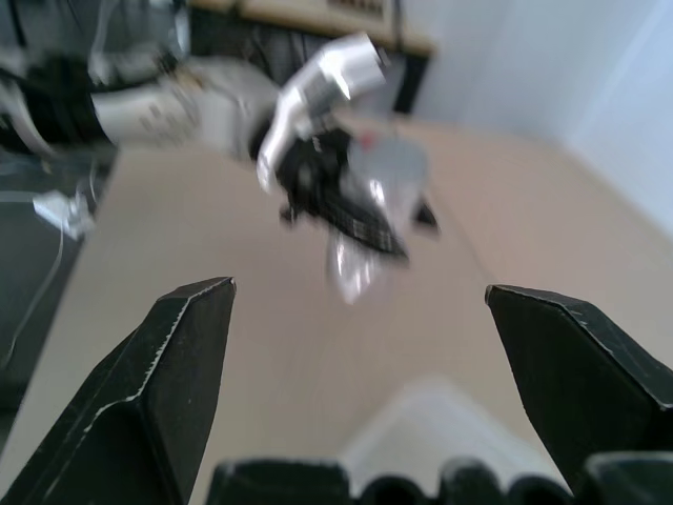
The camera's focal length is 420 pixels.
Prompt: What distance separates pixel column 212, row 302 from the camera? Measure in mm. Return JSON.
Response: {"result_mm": 87}

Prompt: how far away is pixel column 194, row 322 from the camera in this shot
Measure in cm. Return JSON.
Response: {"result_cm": 7.5}

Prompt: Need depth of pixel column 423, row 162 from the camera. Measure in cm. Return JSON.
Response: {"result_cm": 26.0}

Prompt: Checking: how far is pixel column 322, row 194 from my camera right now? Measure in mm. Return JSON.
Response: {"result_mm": 258}

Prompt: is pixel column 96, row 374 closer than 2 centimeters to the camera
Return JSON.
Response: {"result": false}

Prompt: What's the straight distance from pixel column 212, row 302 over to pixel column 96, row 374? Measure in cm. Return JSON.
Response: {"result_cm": 2.8}

